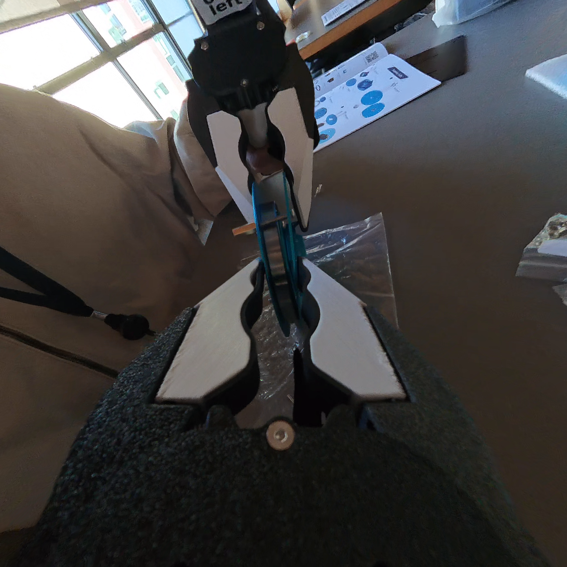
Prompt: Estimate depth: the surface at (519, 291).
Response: 15.7 cm

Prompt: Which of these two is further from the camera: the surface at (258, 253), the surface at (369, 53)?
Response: the surface at (369, 53)

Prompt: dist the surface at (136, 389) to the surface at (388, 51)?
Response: 68.4 cm

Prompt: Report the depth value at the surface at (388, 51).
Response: 47.3 cm

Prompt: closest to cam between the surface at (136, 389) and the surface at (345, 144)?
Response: the surface at (136, 389)

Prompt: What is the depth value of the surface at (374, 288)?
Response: 20.5 cm

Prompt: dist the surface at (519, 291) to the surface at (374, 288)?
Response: 9.1 cm

